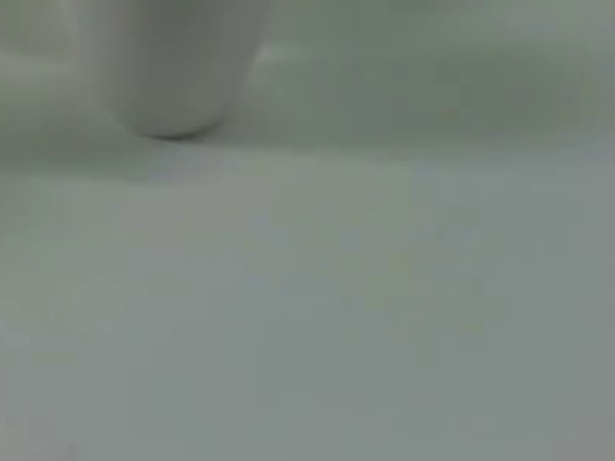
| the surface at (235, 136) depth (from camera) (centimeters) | 46.1 |
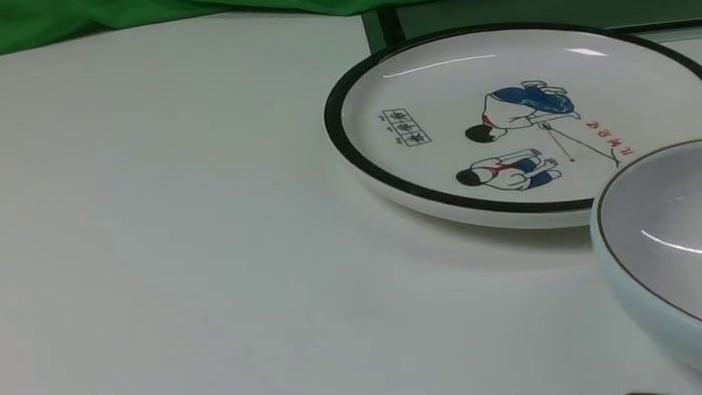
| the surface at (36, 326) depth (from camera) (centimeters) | 35.4 |
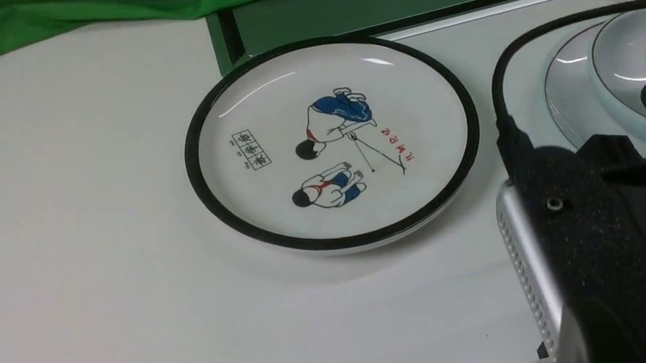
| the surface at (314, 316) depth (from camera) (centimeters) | 36.0 |
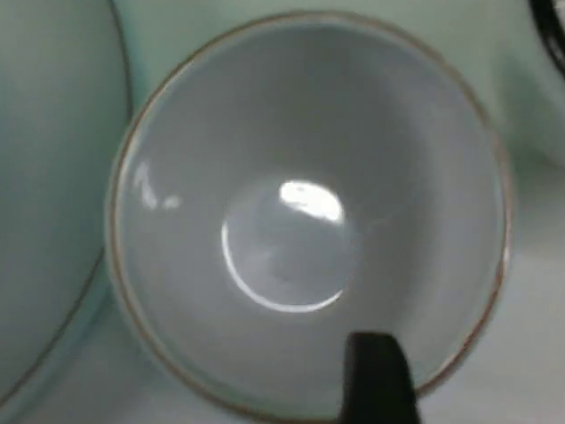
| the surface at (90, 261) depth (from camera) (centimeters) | 20.2 |
